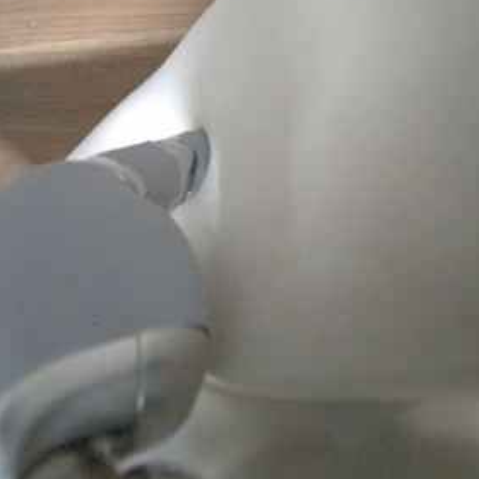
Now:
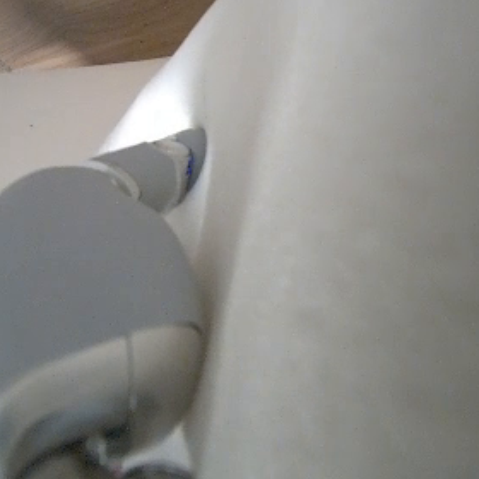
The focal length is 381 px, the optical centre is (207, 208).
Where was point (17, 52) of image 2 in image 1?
out of view
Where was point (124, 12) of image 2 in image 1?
[41, 106]
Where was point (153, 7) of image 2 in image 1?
[72, 110]
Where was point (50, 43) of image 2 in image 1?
out of view
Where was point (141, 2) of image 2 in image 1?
[60, 103]
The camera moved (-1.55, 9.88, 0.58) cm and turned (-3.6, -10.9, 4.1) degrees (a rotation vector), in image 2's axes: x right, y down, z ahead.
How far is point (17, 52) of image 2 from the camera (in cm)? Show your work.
In image 1: out of view, so can't triangulate
Depth by eye ~ 71.1 cm
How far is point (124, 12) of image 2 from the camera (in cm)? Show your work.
In image 1: (41, 106)
Lens distortion: small, but non-square pixels can throw off triangulation
Depth by eye ~ 50.1 cm
